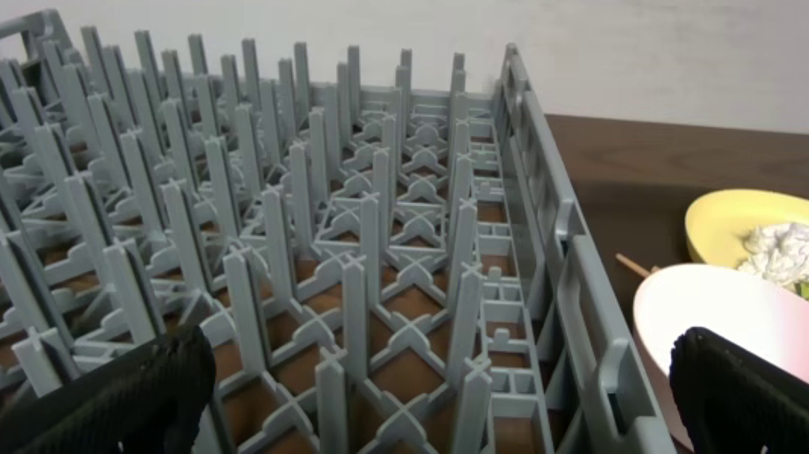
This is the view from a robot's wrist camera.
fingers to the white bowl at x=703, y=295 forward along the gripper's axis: 167 mm
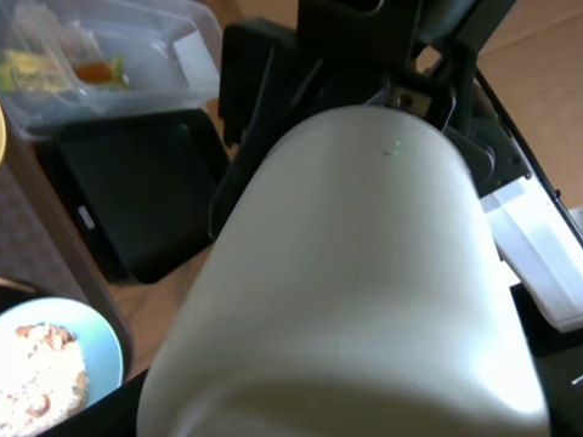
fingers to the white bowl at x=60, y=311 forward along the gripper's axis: 204 mm
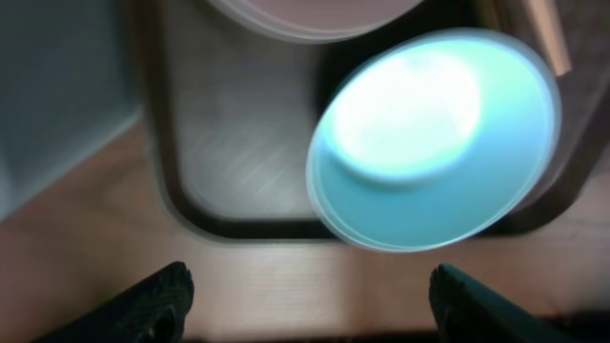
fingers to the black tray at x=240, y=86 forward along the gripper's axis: 105 mm
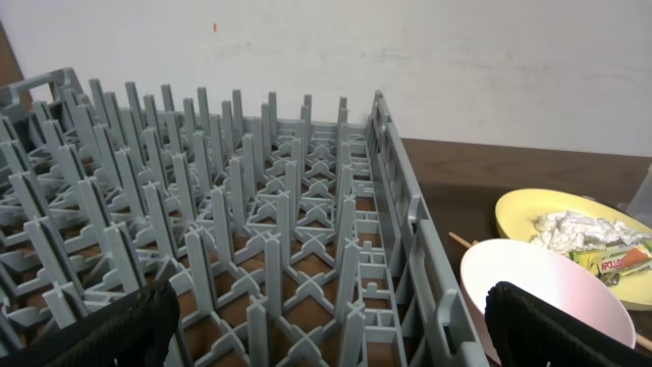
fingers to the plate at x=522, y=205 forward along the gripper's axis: 295 mm
